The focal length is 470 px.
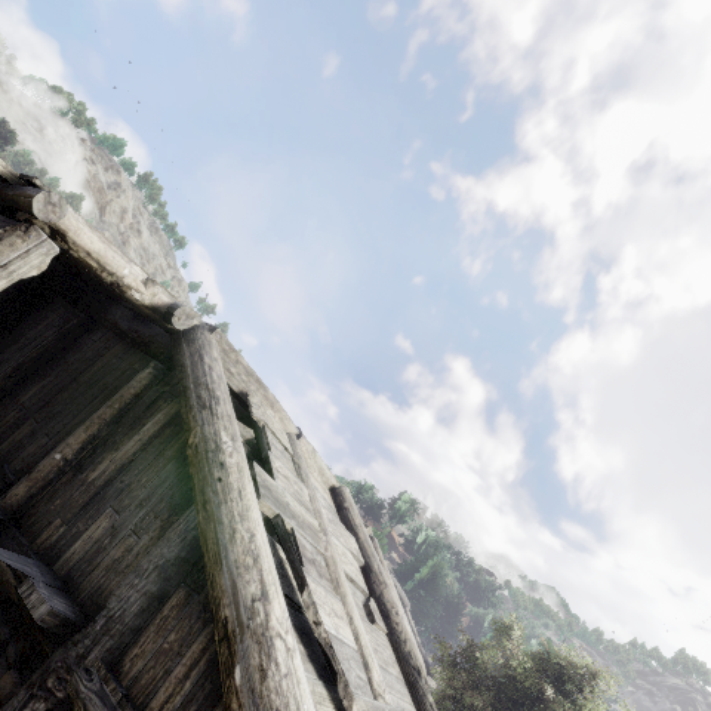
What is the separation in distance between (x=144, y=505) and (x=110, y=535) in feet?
1.28

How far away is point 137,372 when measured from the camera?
6480 millimetres

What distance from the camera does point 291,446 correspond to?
25.9ft

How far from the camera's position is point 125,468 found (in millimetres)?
5318

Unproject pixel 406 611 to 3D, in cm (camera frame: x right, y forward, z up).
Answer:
(345, 3162, -1724)

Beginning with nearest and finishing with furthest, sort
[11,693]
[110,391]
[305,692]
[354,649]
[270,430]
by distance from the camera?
[305,692] < [11,693] < [354,649] < [110,391] < [270,430]

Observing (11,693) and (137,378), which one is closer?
(11,693)

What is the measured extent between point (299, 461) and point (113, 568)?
11.6 ft

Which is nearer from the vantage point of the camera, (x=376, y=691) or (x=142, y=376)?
(x=376, y=691)

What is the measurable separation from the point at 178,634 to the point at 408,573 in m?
49.0

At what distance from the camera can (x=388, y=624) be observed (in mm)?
7516

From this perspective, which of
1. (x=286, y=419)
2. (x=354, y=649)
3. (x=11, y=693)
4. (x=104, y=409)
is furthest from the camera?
(x=286, y=419)

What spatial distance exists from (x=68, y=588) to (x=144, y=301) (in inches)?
126

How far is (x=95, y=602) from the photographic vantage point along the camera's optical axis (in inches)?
166

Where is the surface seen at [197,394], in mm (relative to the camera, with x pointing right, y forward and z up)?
(-1799, 5497, -459)

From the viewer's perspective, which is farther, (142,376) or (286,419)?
(286,419)

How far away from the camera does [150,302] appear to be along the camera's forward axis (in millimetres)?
6054

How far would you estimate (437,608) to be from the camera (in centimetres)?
4468

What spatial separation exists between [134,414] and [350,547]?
4.15 meters

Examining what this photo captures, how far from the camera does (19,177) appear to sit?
205 inches

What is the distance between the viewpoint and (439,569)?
1856 inches

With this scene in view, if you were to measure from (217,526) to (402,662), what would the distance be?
4.69 meters

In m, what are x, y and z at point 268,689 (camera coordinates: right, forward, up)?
(-0.58, 3.19, -2.24)
